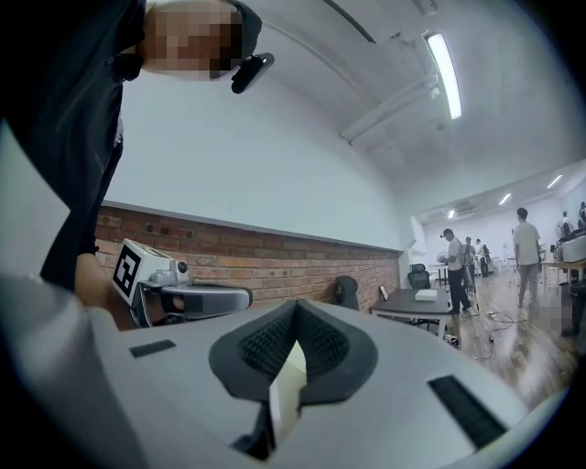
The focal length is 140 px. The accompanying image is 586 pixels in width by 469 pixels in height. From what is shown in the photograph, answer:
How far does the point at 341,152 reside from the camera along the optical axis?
4.554 ft

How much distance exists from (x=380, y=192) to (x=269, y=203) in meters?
1.914

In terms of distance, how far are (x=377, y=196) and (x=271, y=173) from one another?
1651mm

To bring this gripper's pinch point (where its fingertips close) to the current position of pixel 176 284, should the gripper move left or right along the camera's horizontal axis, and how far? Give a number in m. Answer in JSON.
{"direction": "left", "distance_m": 0.154}

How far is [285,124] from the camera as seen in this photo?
0.934 m

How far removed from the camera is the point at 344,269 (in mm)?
1185

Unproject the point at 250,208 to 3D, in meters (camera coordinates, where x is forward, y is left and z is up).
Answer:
(0.641, 0.213, 0.117)

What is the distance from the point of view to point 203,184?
0.527 meters

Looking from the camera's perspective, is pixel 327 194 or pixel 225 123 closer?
pixel 225 123

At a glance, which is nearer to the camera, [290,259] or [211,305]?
[211,305]

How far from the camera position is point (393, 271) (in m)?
1.987

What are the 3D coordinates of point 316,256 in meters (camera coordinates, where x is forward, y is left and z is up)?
(1.011, -0.157, -0.172)

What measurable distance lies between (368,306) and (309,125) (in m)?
1.975

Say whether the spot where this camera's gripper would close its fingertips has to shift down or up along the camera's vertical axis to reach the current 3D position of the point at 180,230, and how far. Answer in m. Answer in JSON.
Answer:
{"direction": "up", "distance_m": 0.064}

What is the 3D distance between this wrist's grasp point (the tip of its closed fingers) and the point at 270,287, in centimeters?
71.2

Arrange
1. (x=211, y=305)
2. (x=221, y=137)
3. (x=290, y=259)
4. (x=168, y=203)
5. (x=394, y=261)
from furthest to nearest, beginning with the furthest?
(x=394, y=261) > (x=290, y=259) > (x=221, y=137) > (x=168, y=203) > (x=211, y=305)

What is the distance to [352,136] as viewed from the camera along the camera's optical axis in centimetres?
150.1

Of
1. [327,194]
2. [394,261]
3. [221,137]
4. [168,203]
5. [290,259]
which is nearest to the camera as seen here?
[168,203]

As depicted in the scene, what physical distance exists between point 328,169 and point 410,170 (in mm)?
2460

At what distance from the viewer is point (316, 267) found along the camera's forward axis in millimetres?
988

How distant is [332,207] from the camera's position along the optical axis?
1035 mm

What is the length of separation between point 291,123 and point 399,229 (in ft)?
8.166

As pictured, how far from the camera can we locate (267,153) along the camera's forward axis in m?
0.772

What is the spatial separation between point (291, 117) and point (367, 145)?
5.150 ft

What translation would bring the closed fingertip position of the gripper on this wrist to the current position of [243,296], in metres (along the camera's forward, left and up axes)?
(0.042, 0.054, -0.021)

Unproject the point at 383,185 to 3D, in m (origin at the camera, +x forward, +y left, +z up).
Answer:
(2.095, -1.519, 0.817)

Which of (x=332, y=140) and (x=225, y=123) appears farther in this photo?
(x=332, y=140)
